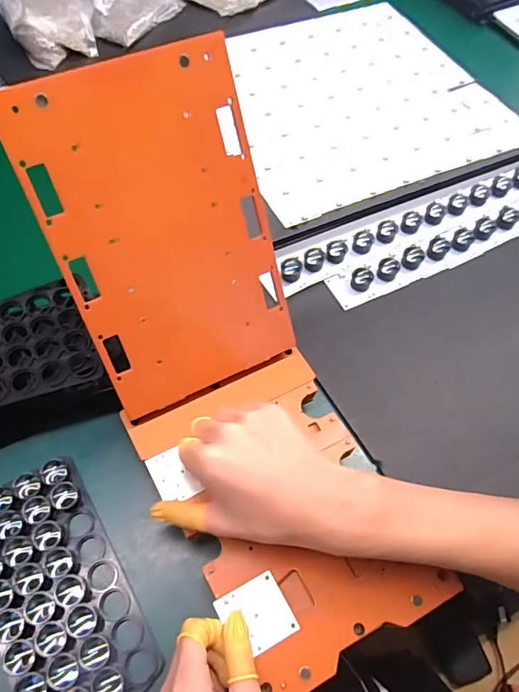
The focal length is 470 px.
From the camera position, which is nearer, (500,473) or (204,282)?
(204,282)

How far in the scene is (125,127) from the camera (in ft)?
1.061

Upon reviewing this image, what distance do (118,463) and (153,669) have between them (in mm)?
167

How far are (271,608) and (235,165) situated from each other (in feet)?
1.063

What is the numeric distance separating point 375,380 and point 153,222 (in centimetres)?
25.3

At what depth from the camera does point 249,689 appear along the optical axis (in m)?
0.270

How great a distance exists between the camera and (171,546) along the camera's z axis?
363 mm

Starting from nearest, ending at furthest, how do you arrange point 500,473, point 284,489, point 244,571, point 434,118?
point 284,489 < point 244,571 < point 500,473 < point 434,118

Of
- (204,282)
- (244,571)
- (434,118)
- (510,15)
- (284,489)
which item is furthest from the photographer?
(510,15)

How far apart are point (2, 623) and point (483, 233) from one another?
0.593m

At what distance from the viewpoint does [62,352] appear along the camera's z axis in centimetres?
38.0

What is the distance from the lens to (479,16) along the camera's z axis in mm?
834

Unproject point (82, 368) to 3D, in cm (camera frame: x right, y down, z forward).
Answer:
(-14.6, 2.1, 37.5)

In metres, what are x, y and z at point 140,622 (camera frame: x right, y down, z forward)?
(-0.092, 0.211, 0.327)

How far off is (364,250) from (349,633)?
0.383 m

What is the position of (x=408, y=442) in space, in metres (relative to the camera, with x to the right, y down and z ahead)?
(0.133, 0.090, 0.422)

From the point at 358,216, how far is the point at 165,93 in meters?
0.299

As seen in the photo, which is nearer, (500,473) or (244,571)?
(244,571)

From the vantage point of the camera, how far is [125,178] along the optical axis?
0.331 metres

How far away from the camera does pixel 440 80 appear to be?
71.1 cm

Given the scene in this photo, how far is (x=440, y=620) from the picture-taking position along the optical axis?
805 millimetres

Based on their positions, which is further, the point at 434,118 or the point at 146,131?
the point at 434,118

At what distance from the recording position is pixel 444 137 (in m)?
0.643
